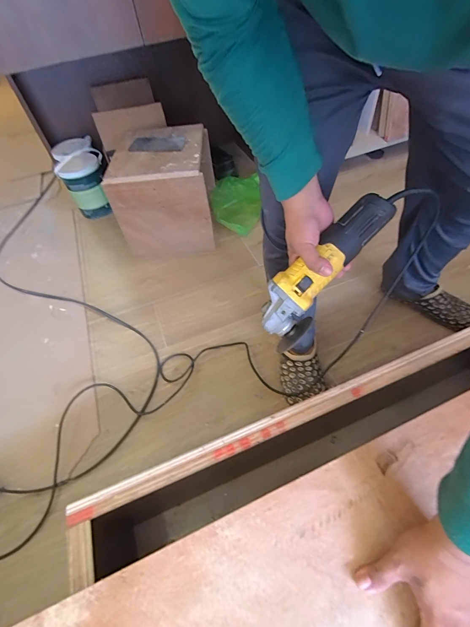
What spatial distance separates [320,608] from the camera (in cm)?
34.9

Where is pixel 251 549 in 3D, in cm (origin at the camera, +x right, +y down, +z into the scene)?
(2.1, 30.5, 38.7)

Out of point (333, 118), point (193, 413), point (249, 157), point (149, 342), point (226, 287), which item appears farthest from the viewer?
point (249, 157)

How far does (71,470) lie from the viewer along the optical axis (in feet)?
2.349

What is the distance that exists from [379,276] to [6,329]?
1264 millimetres

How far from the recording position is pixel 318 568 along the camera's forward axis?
369mm

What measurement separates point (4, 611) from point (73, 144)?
1.574 m

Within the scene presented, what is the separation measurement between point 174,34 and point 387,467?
1134 mm

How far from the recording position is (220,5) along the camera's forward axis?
28.2 centimetres

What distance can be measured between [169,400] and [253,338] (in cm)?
29.9

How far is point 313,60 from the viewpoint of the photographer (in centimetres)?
37.8

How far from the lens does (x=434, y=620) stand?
307 mm

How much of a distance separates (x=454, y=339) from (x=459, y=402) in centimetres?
20.3

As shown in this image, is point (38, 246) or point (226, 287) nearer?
point (226, 287)

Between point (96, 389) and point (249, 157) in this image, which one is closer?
point (96, 389)

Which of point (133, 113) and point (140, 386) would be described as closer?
point (140, 386)

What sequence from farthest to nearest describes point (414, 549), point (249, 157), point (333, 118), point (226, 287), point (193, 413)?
point (249, 157) > point (226, 287) > point (193, 413) > point (333, 118) > point (414, 549)

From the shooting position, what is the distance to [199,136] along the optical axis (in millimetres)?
1052

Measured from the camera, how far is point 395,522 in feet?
1.288

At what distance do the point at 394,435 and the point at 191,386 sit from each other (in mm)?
518

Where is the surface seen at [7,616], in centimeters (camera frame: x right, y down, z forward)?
(-43.6, 58.0, 57.2)

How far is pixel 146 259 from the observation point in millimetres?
1167

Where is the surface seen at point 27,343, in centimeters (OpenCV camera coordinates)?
(-67.2, 9.6, 96.9)
